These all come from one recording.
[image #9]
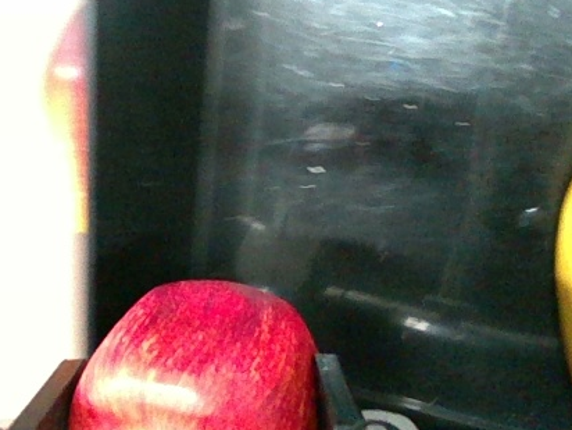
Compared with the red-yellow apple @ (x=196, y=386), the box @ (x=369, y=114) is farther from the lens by 11.7 centimetres.
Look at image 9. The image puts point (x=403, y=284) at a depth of 26.6 centimetres.
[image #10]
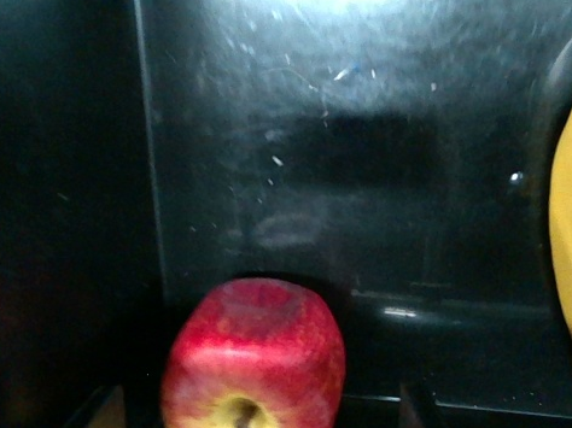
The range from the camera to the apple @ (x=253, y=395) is 15.2 centimetres.
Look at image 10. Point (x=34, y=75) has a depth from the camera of 13.3 centimetres.
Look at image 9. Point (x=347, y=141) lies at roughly 24.8 centimetres from the camera.
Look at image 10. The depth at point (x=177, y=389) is 16.0 centimetres.
